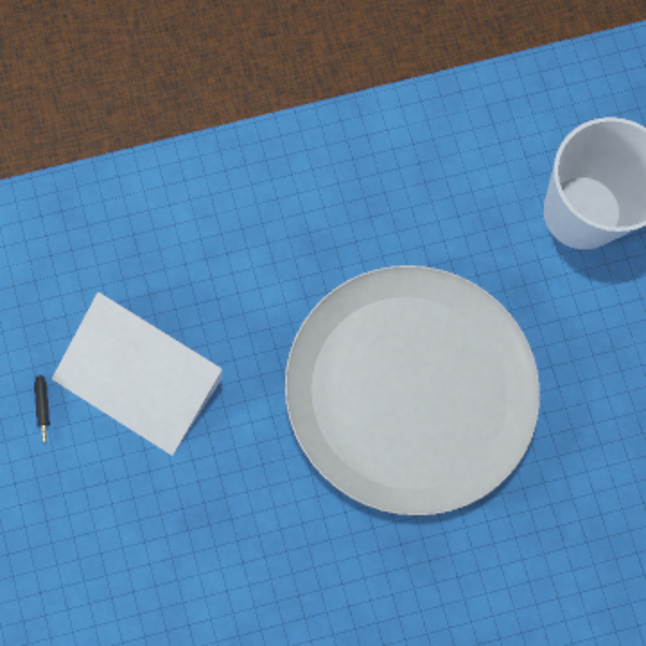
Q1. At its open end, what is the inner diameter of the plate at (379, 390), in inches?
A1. 7.8

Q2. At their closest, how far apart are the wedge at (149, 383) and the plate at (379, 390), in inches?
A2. 2.0

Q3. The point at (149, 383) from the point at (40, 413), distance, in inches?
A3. 3.6

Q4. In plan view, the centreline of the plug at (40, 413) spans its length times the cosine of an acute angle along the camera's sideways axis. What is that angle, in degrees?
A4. 83

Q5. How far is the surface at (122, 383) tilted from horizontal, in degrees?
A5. 29

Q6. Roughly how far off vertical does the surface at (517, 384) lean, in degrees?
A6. 60

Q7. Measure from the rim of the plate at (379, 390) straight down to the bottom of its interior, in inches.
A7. 0.6

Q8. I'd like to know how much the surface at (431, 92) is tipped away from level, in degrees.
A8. 0

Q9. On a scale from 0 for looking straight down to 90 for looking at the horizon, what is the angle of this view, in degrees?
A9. 15

